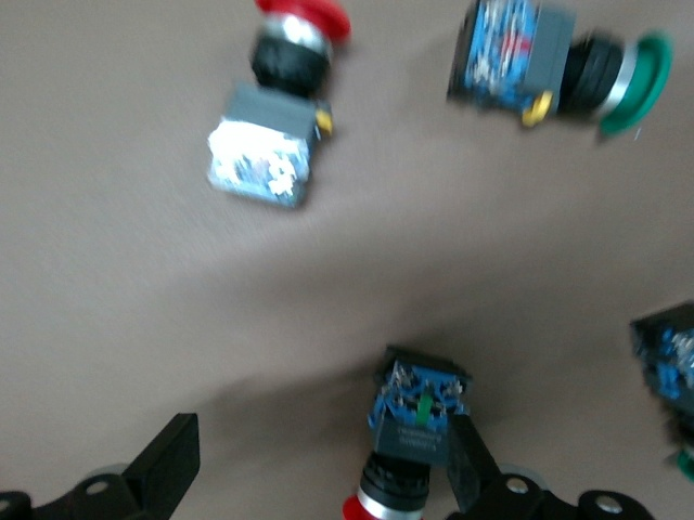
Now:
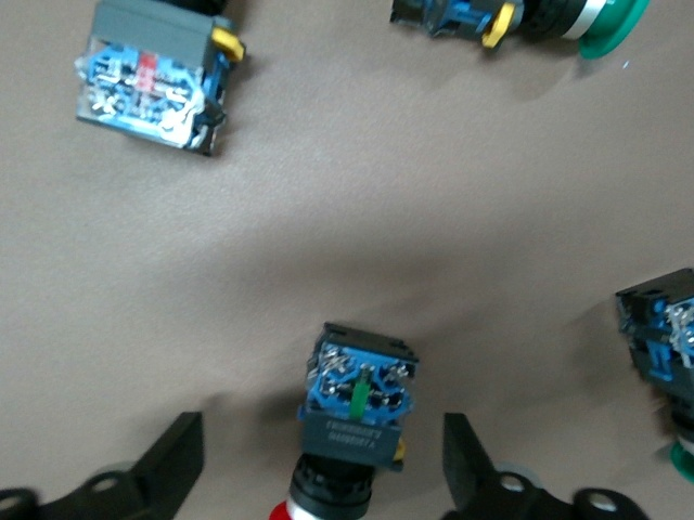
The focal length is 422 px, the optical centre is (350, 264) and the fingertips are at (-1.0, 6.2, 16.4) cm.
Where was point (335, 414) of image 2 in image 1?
[404, 422]
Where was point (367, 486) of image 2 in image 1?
[427, 482]
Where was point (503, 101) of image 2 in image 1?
[538, 164]
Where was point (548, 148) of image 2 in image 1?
[574, 202]
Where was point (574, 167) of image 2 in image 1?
[595, 217]
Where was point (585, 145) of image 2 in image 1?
[604, 200]
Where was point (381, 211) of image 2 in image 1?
[433, 251]
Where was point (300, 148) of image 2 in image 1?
[369, 200]
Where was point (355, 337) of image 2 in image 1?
[420, 357]
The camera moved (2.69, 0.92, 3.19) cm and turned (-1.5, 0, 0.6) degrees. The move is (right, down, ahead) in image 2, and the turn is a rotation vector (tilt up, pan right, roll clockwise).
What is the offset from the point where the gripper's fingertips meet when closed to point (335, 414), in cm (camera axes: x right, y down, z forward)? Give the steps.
In image 1: (404, 422)
Lens distortion: small
Corrected for the turn = (404, 422) rotated by (1.5, 0, -0.6) degrees = (405, 409)
Shift in x = 405 - 335 = 70 px
Pixels from centre = 405 - 350 = 55 px
Depth = (focal length * move right - pixels from centre * move ahead) / shift = (422 * 2.69 - 55 * 3.19) / 70 = (1135.18 - 175.45) / 70 = 959.73 / 70 = 13.7 cm
Right of the camera = (x - centre x) * depth / focal length = (335 - 350) * 13.7 / 422 = -0.5 cm
Down from the camera = (y - centre y) * depth / focal length = (414 - 264) * 13.7 / 422 = 4.9 cm
From the fingertips = (right, down, depth) - fingertips = (-0.5, 4.9, 13.7) - (-1.0, 6.2, 16.4) = (0.5, -1.3, -2.7) cm
Between the fingers? maybe
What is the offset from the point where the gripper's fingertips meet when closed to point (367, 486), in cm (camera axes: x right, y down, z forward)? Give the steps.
In image 1: (427, 482)
Lens distortion: small
Corrected for the turn = (427, 482) rotated by (1.5, 0, -0.6) degrees = (428, 467)
Shift in x = 428 - 367 = 61 px
Pixels from centre = 428 - 350 = 78 px
Depth = (focal length * move right - pixels from centre * move ahead) / shift = (422 * 2.69 - 78 * 3.19) / 61 = (1135.18 - 248.82) / 61 = 886.36 / 61 = 14.5 cm
Right of the camera = (x - centre x) * depth / focal length = (367 - 350) * 14.5 / 422 = 0.6 cm
Down from the camera = (y - centre y) * depth / focal length = (486 - 264) * 14.5 / 422 = 7.6 cm
From the fingertips = (right, down, depth) - fingertips = (0.6, 7.6, 14.5) - (-1.0, 6.2, 16.4) = (1.6, 1.4, -1.9) cm
Between the fingers? maybe
